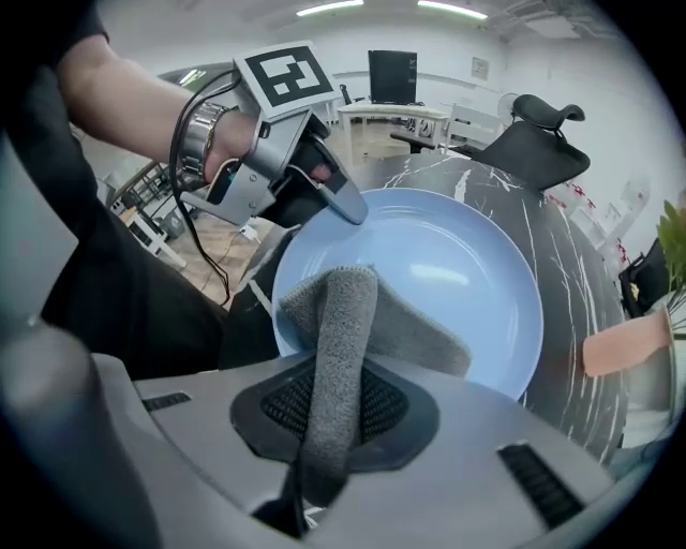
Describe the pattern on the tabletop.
The dark tabletop has white, marble-like veins running across it.
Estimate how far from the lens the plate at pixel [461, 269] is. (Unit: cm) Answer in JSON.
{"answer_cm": 15.5}
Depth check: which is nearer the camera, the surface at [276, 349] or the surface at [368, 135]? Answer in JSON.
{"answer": "surface at [276, 349]"}
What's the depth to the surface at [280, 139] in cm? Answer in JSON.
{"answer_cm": 8.7}
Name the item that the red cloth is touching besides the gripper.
The cloth is grey; it's touching the plate.
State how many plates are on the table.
One plate
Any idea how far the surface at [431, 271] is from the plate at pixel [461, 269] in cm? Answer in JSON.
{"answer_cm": 3.7}
